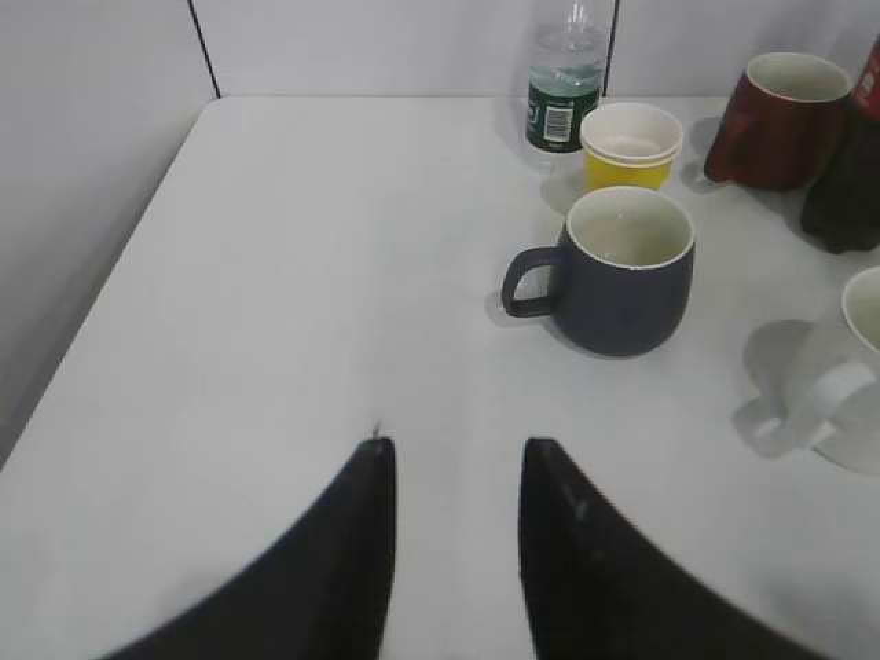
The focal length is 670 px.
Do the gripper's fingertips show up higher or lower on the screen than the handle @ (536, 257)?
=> Lower.
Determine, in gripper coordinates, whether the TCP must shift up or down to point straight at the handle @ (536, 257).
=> Down.
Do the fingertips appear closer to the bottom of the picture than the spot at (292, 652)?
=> No.
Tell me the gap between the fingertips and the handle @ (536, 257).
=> About 0.31 m.
